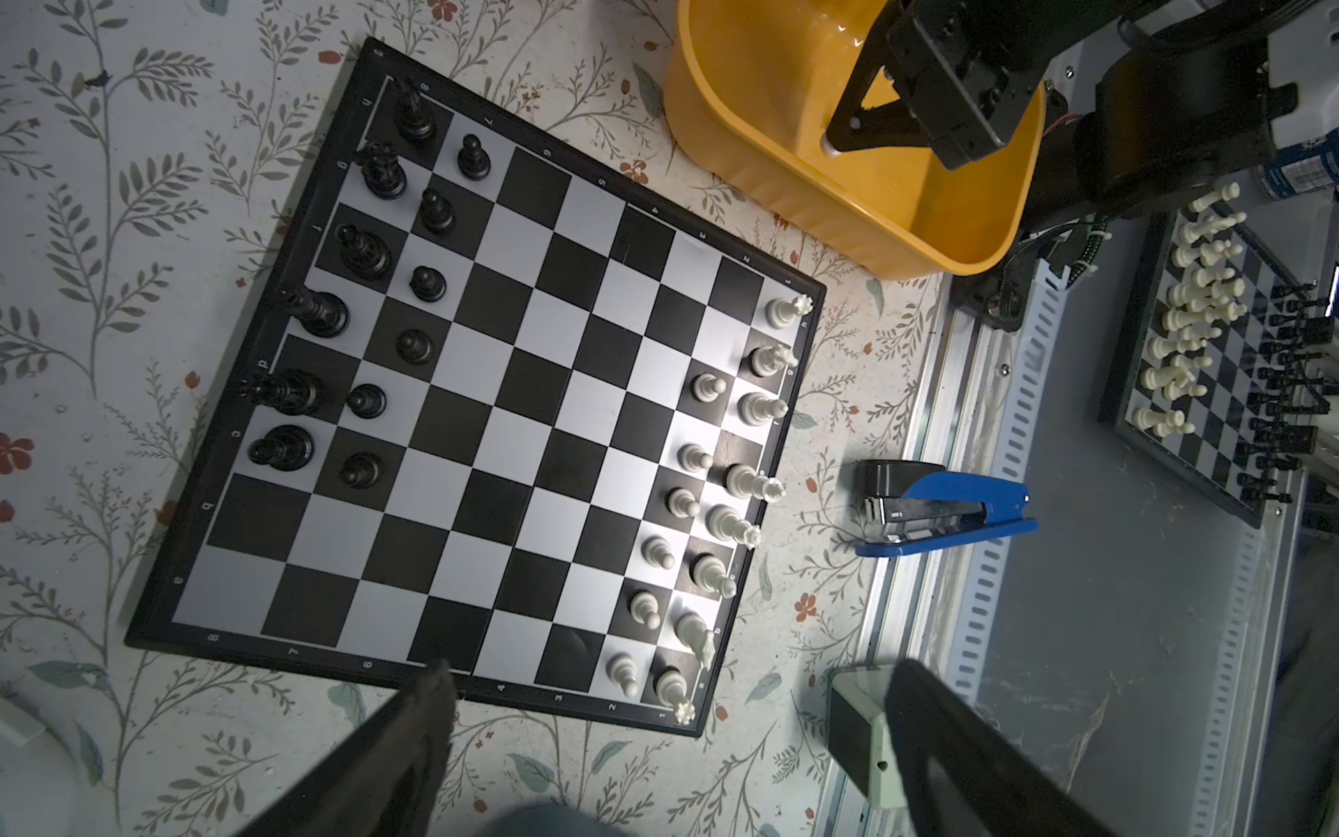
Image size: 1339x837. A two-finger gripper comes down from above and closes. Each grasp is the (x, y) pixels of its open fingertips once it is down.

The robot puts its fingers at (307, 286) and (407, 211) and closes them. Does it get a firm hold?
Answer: No

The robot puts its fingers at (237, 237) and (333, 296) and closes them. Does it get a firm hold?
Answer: No

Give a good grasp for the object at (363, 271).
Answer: [[341, 280], [393, 233]]

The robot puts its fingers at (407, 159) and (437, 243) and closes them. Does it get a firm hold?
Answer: No

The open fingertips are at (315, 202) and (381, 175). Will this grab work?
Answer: No

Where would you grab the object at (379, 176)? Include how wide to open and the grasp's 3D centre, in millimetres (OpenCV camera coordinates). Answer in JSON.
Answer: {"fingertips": [[358, 206], [413, 149]], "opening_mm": 37, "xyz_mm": [-136, -109, 226]}

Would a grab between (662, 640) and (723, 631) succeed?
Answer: Yes

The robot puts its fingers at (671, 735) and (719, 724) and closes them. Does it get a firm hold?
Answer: No

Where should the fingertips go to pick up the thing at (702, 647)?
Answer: [[669, 635], [717, 631]]

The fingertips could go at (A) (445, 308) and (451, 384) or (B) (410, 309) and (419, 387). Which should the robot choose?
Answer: B

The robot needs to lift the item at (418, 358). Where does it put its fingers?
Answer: [[415, 313], [416, 383]]

